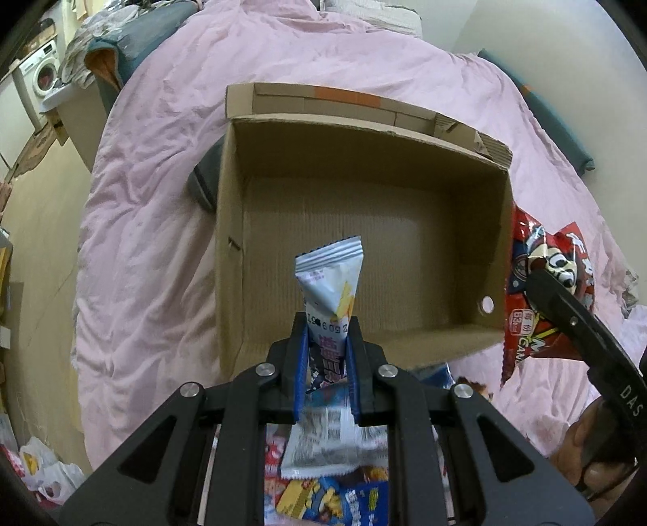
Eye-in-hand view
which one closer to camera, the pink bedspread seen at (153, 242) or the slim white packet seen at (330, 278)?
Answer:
That's the slim white packet.
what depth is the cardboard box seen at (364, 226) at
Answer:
Maybe 26.9 cm.
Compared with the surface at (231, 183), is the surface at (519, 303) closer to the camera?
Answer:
Yes
